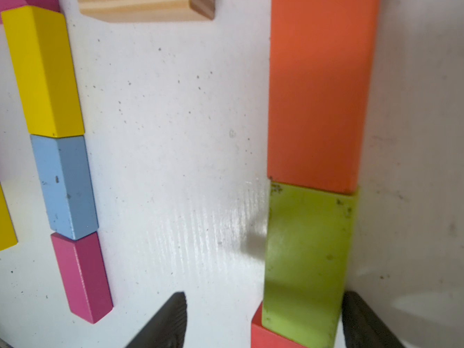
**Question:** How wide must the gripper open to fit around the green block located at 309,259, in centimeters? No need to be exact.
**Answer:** 3 cm

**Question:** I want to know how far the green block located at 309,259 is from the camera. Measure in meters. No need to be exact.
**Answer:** 0.08 m

